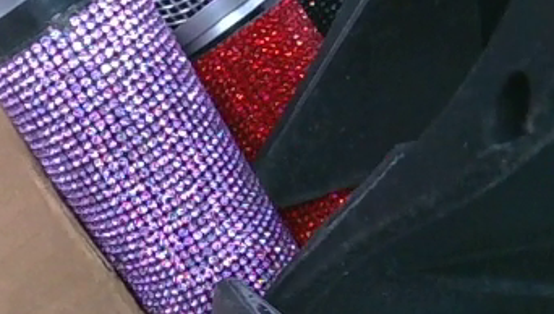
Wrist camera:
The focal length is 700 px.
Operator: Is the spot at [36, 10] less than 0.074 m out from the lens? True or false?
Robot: false
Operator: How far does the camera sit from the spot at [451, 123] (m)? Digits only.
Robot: 0.104
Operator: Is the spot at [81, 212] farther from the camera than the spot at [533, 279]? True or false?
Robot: true
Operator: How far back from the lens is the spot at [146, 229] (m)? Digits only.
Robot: 0.145
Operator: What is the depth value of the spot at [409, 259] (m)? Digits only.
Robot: 0.125
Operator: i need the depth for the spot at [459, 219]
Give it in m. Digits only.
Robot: 0.116
